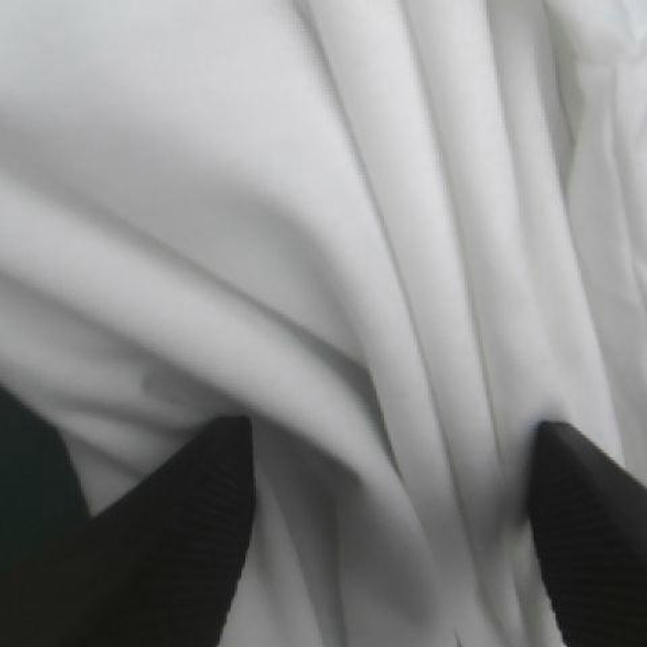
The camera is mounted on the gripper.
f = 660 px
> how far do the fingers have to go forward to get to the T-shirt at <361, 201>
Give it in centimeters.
1.0 cm
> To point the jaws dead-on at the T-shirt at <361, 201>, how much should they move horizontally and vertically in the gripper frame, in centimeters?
0.6 cm left and 4.7 cm up
